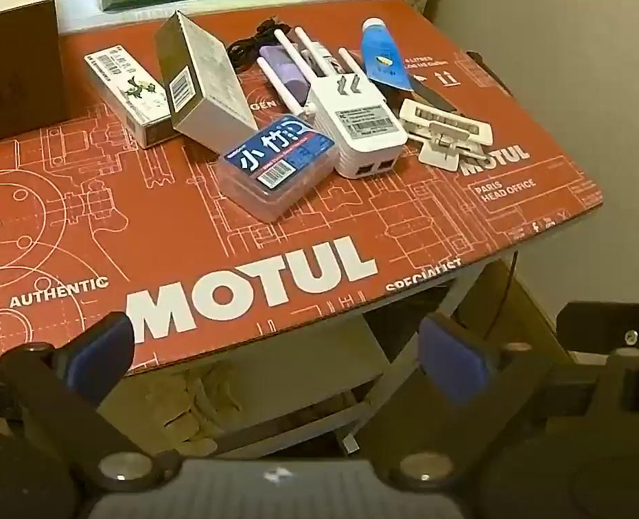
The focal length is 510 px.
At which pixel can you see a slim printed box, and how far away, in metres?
(123,97), 0.387 metres

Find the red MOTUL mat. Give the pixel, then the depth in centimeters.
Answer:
[33, 239], 32.1 centimeters

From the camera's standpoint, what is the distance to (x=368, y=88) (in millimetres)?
421

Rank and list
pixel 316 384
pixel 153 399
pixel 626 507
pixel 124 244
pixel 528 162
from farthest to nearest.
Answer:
pixel 316 384, pixel 153 399, pixel 528 162, pixel 124 244, pixel 626 507

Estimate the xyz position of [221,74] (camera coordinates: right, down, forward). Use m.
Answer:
(-0.080, -0.152, 0.398)

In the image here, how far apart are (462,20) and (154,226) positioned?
108.4 centimetres

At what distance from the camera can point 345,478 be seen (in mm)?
63

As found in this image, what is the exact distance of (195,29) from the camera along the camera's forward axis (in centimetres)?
42.0

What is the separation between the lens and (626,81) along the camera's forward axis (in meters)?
0.834

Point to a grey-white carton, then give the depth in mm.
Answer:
(200, 90), 349 mm

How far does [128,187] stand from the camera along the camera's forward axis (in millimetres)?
366

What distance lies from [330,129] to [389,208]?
0.079 metres

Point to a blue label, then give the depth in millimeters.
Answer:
[280,166], 362 millimeters

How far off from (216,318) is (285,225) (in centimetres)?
9.2

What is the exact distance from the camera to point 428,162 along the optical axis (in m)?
0.436

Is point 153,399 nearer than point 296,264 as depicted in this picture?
No

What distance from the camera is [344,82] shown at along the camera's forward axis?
1.359ft

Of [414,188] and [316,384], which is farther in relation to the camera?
[316,384]

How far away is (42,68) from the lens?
13.58 inches

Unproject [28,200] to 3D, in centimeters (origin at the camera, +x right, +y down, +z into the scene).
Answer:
(-21.8, -4.0, 34.0)

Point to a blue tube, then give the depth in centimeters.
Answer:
(381, 51), 49.7 centimeters

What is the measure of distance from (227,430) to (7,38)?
1.780 ft

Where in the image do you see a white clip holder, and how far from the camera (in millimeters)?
(443, 131), 419 millimeters
